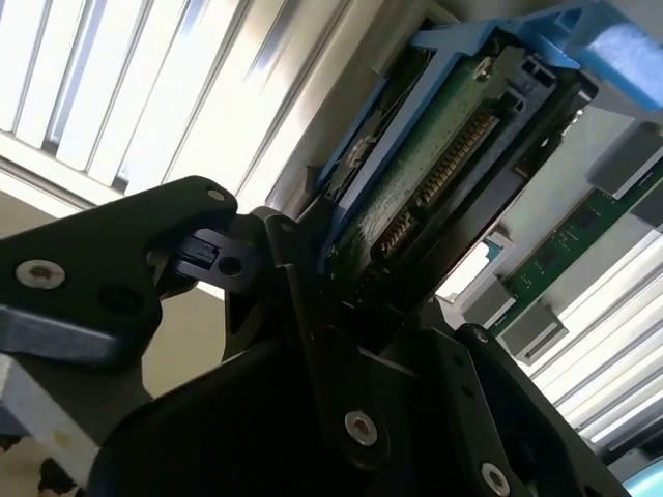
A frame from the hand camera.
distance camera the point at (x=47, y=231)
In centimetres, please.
7.5 centimetres.
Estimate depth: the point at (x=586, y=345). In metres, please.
0.297 metres.
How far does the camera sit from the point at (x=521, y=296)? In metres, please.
0.244 metres.
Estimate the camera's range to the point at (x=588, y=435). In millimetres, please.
348 millimetres.
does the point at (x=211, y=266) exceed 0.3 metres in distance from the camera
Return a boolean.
False
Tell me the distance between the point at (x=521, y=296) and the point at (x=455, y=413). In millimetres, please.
186 millimetres.
